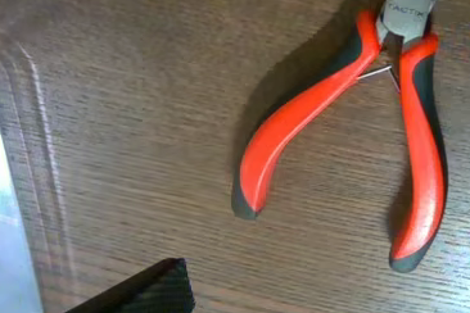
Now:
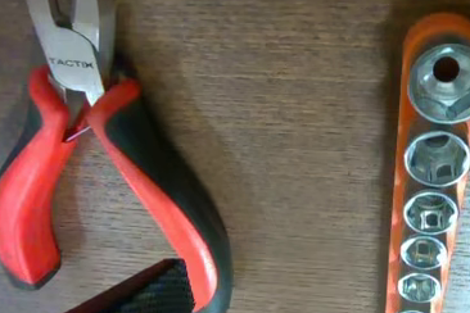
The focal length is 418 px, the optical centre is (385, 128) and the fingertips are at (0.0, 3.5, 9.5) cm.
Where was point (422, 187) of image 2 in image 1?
out of view
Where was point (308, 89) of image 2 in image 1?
out of view
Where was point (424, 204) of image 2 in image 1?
out of view
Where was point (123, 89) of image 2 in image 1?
[433, 39]
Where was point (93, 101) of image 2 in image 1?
[407, 45]
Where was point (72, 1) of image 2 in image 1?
out of view
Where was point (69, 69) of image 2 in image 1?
[401, 15]
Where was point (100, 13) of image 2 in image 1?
out of view
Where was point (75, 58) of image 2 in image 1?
[411, 6]
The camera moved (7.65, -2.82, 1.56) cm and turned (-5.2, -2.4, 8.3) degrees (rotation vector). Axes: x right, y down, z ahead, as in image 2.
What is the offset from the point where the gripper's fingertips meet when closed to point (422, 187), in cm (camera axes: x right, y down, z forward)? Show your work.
Same point in image 1: out of view, so can't triangulate
Depth by eye: about 9.0 cm
Right of the camera = (x - centre x) * depth / focal length = (422 - 385) * 9.0 / 418 = 0.8 cm
Down from the camera = (y - centre y) * depth / focal length = (187 - 128) * 9.0 / 418 = 1.3 cm
From the fingertips = (right, down, depth) - fingertips = (0.8, 1.3, 9.0) - (0.0, 3.5, 9.5) = (0.8, -2.2, -0.5) cm
Between the fingers? no
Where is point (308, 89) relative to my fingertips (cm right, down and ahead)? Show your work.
Same point in image 1: out of view, so can't triangulate
Depth by eye: about 10.4 cm
Right of the camera = (x - centre x) * depth / focal length = (308 - 385) * 10.4 / 418 = -1.9 cm
Down from the camera = (y - centre y) * depth / focal length = (89 - 128) * 10.4 / 418 = -1.0 cm
From the fingertips = (right, down, depth) - fingertips = (-1.9, -1.0, 10.4) - (0.0, 3.5, 9.5) = (-1.9, -4.5, 0.9) cm
Between the fingers? no
